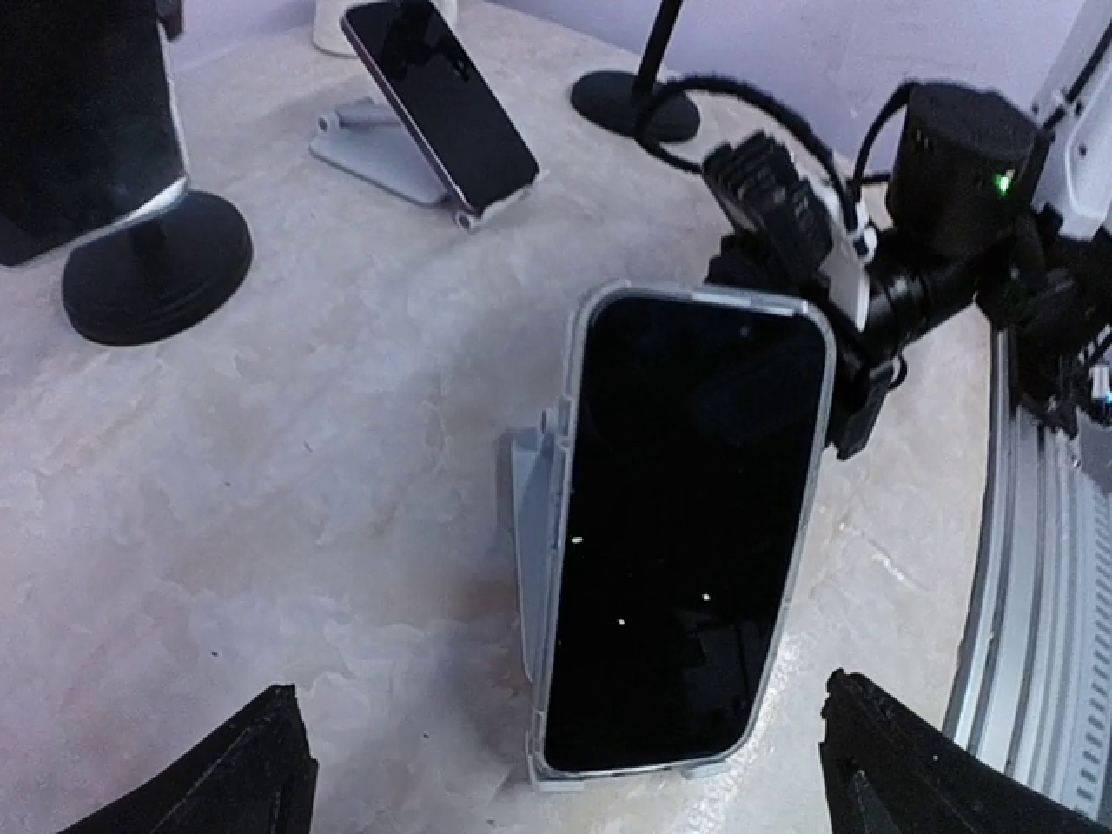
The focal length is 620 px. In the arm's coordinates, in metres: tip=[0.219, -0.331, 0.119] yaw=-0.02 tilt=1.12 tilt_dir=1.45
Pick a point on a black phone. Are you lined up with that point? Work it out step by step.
Black phone: pixel (91, 138)
Going straight down, the gripper lands at: (502, 773)
Offset right in the image ≈ -0.143 m
Offset up in the image ≈ 0.129 m
Image right, in the arm's axes = (cos(yaw), sin(yaw)) = (cos(-0.02), sin(-0.02)) = (1.000, -0.020)
Image up, in the arm's axes = (-sin(yaw), cos(yaw)) = (0.020, 1.000)
Move = offset right × image right + offset up × image up = -0.143 × (1.000, -0.020) + 0.129 × (0.020, 1.000) = (-0.140, 0.132) m
Target = tip + move = (0.219, -0.331) + (-0.140, 0.132) = (0.079, -0.199) m
Distance to move = √((-0.140)² + 0.132²) = 0.192 m
Lined up (within 0.02 m)? 0.192 ≥ 0.02, so no
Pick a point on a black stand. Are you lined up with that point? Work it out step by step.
Black stand: pixel (141, 285)
Going straight down, the gripper lands at: (502, 773)
Offset right in the image ≈ -0.191 m
Offset up in the image ≈ 0.192 m
Image right, in the arm's axes = (cos(yaw), sin(yaw)) = (cos(-0.02), sin(-0.02)) = (1.000, -0.020)
Image up, in the arm's axes = (-sin(yaw), cos(yaw)) = (0.020, 1.000)
Move = offset right × image right + offset up × image up = -0.191 × (1.000, -0.020) + 0.192 × (0.020, 1.000) = (-0.187, 0.196) m
Target = tip + move = (0.219, -0.331) + (-0.187, 0.196) = (0.032, -0.135) m
Distance to move = √((-0.187)² + 0.196²) = 0.271 m
Lined up (within 0.02 m)? 0.271 ≥ 0.02, so no
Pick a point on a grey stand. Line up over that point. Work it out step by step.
Grey stand: pixel (360, 138)
Going straight down, the gripper lands at: (502, 773)
Offset right in the image ≈ -0.110 m
Offset up in the image ≈ 0.349 m
Image right, in the arm's axes = (cos(yaw), sin(yaw)) = (cos(-0.02), sin(-0.02)) = (1.000, -0.020)
Image up, in the arm's axes = (-sin(yaw), cos(yaw)) = (0.020, 1.000)
Move = offset right × image right + offset up × image up = -0.110 × (1.000, -0.020) + 0.349 × (0.020, 1.000) = (-0.103, 0.351) m
Target = tip + move = (0.219, -0.331) + (-0.103, 0.351) = (0.116, 0.020) m
Distance to move = √((-0.103)² + 0.351²) = 0.366 m
Lined up before moving (within 0.02 m)? 0.366 ≥ 0.02, so no
